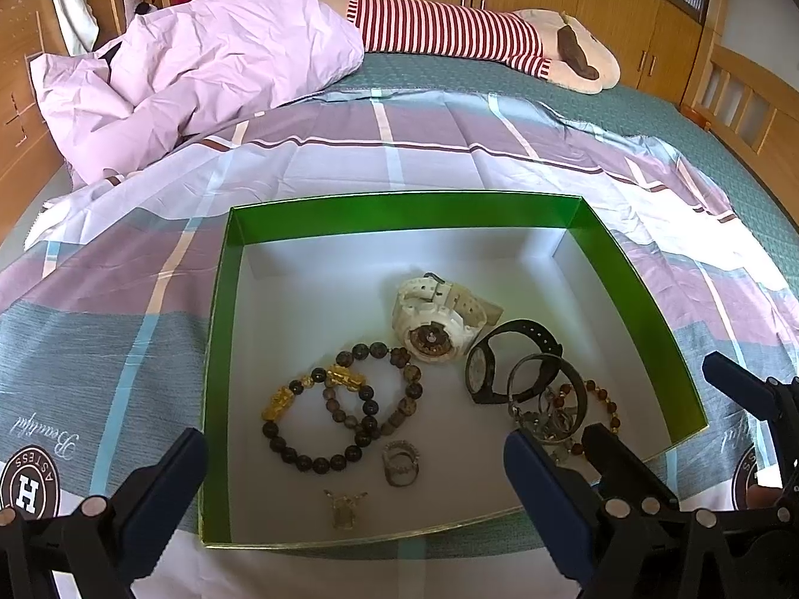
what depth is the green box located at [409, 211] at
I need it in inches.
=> Maybe 9.7 in.
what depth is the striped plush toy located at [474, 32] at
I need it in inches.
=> Maybe 25.7 in.
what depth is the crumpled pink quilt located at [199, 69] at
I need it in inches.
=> Maybe 15.7 in.
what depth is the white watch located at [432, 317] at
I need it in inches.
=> Maybe 8.4 in.
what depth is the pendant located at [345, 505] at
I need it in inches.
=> Maybe 7.4 in.
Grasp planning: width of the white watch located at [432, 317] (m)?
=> The white watch located at [432, 317]: about 0.056 m.
